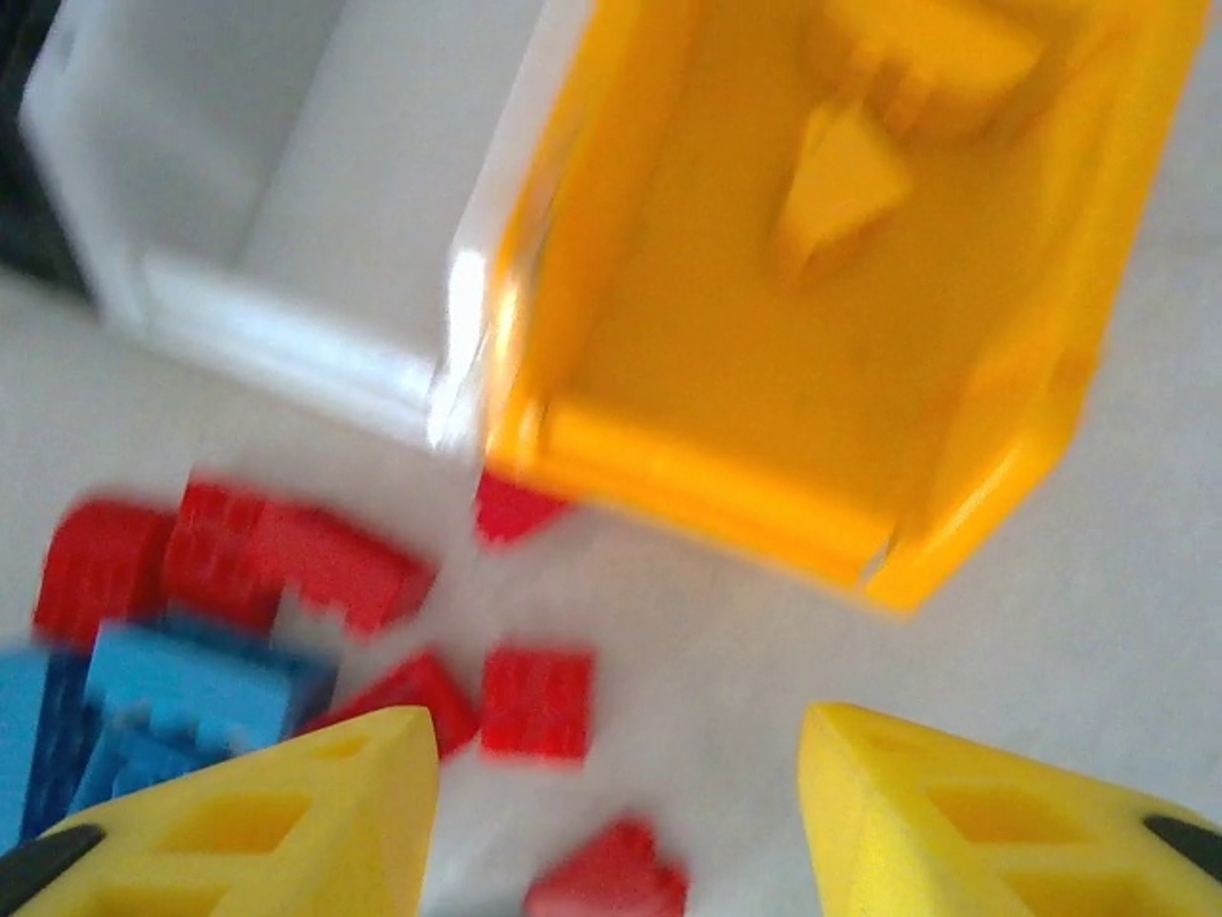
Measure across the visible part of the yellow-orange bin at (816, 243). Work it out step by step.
Real size ≈ 12.1 cm
Edges: (541, 142), (1107, 323)
Size in pixels = √((1107 − 541)² + (323 − 142)²) = 594 px
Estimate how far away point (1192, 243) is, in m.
0.223
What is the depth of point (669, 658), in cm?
23.4
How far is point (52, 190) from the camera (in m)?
0.191
